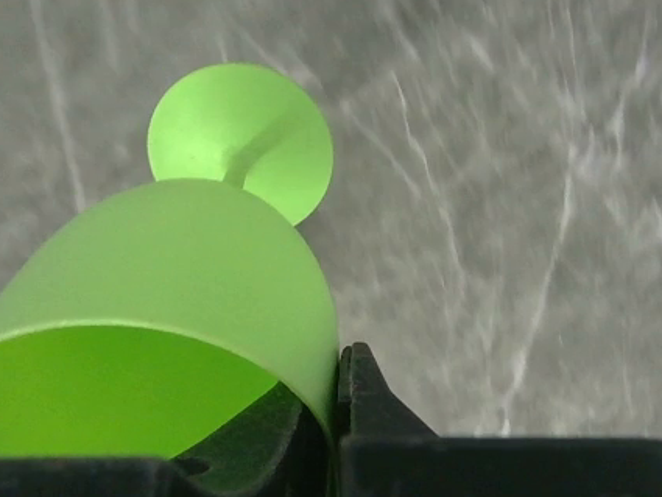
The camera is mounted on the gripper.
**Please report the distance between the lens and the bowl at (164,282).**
Maybe 4.3 inches.

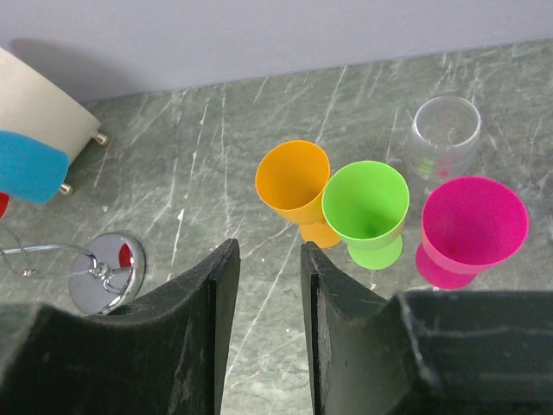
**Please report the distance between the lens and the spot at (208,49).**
Maybe 24.1 inches.

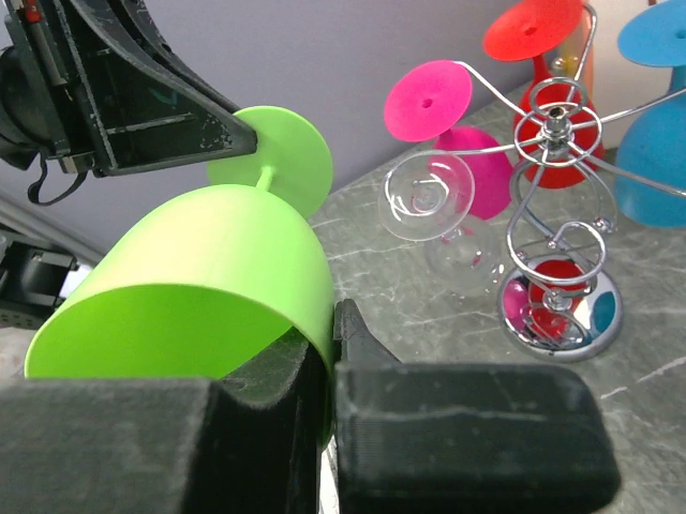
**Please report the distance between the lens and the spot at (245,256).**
Maybe 4.4 inches.

